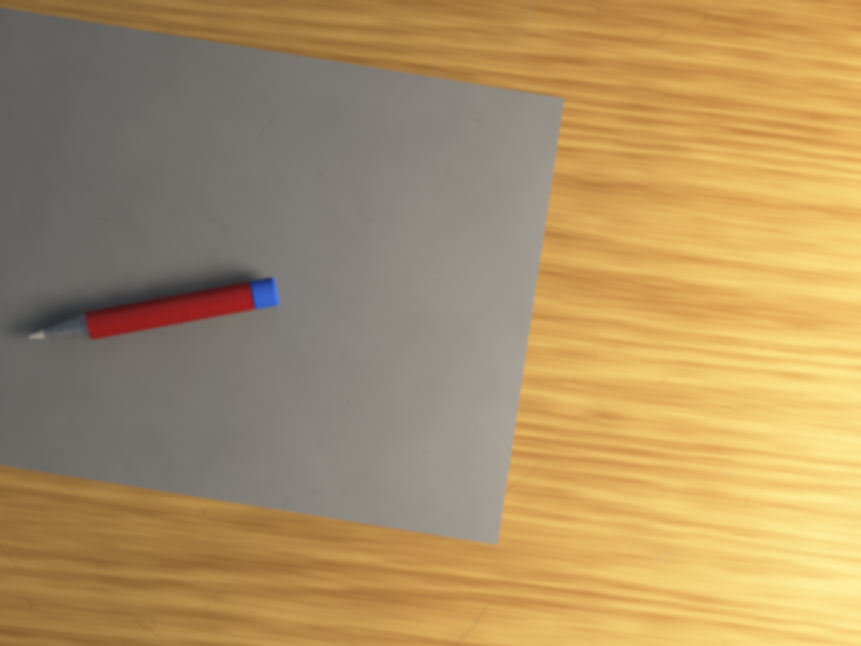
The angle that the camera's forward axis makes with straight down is 8 degrees.
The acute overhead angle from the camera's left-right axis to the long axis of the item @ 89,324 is 11 degrees.
